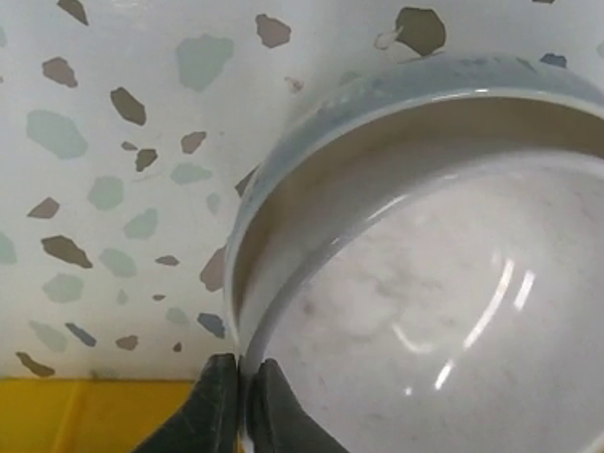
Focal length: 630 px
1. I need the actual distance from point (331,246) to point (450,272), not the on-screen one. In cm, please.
6.3
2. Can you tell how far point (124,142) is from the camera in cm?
21.0
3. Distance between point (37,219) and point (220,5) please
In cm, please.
10.5
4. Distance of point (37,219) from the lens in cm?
22.8
